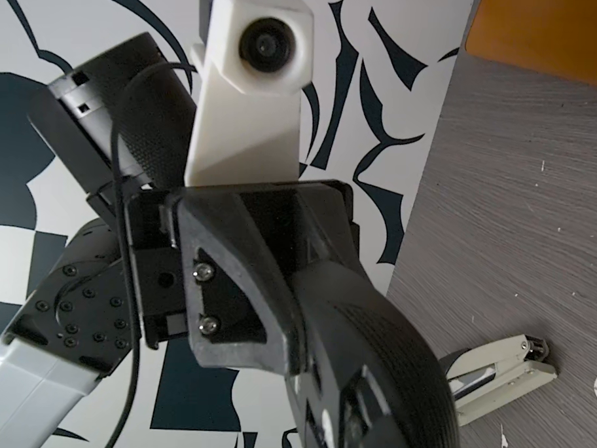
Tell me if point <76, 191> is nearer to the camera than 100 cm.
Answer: yep
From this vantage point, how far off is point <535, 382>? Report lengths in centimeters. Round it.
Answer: 33 cm or so.
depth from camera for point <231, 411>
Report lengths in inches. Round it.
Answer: It's roughly 29 in from the lens.
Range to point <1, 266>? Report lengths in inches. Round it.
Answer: 25 in from the camera.
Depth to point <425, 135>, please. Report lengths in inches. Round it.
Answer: About 27 in.
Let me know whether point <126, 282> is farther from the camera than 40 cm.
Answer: nope
